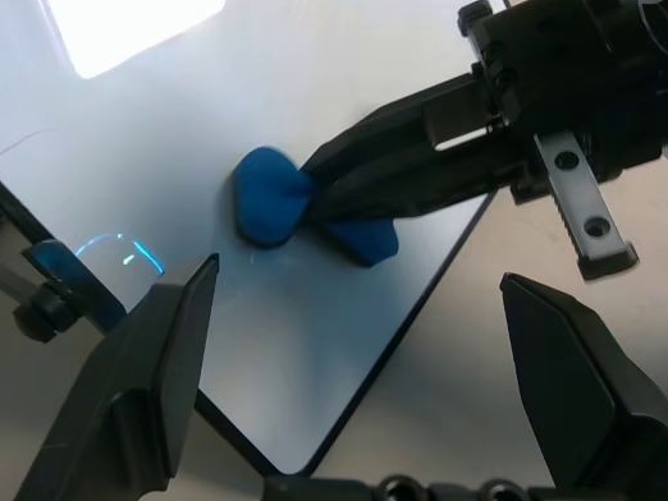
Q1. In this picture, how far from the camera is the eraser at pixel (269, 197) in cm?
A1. 19.1 cm.

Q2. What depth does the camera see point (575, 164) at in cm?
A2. 15.4 cm.

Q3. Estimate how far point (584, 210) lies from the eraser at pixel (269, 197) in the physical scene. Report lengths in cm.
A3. 10.6 cm.

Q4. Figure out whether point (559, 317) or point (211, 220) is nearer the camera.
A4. Point (559, 317).

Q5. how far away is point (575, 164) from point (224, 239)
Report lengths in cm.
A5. 12.0 cm.

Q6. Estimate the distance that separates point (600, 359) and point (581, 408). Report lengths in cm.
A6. 0.9 cm.

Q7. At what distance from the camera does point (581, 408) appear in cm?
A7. 8.9 cm.

